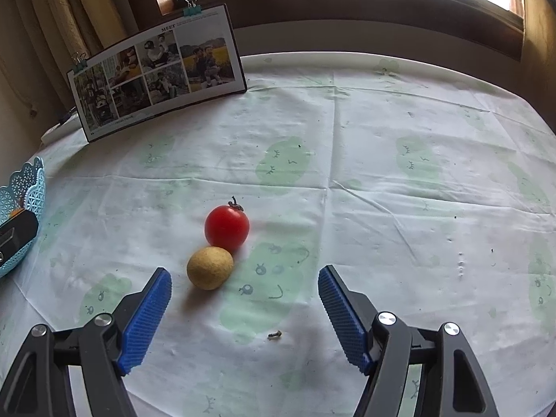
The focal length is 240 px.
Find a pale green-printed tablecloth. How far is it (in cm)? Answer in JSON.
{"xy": [366, 150], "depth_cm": 19.2}
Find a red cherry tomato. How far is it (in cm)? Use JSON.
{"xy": [227, 228], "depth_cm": 14.7}
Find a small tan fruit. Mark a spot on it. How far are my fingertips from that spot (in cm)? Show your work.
Where the fingertips would meet: pixel (247, 272), depth ≈ 12.9 cm
Small tan fruit: pixel (209, 267), depth ≈ 13.2 cm
Ahead = object depth − fingertip depth = 13.2 − 12.9 = 0.3 cm
Right of the fingertips ≈ -2.1 cm
Down from the fingertips ≈ -0.2 cm
Distance = √(ahead² + right² + down²) = √(0.3² + (-2.1)² + (-0.2)²) = 2.1 cm
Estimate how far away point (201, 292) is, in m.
0.141
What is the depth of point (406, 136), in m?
0.194
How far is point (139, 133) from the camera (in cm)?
31.8
